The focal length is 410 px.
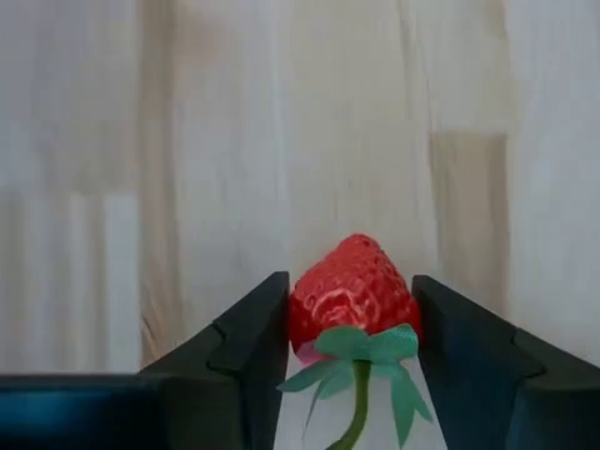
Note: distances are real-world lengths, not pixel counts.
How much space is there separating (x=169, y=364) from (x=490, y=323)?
5.7 centimetres

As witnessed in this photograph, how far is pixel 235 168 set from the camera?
0.402ft

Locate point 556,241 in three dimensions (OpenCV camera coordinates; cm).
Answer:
(9.1, 0.6, 14.0)

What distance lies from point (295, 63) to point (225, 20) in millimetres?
25

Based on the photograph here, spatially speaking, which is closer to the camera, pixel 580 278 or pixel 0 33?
pixel 0 33

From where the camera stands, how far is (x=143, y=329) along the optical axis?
11.2 centimetres

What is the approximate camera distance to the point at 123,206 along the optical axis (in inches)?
4.53

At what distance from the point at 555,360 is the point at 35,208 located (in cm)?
12.5

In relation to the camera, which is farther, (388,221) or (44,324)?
(388,221)

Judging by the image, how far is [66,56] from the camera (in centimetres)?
11.8

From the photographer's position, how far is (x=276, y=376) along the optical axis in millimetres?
83

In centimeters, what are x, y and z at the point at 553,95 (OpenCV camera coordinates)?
(9.5, -4.9, 14.8)

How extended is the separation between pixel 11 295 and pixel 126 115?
57 millimetres

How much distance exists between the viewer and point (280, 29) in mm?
131

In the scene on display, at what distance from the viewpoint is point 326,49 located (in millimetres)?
133

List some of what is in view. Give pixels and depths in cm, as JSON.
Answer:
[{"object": "red toy strawberry", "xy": [350, 290], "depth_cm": 8.6}]

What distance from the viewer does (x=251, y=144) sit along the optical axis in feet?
0.41
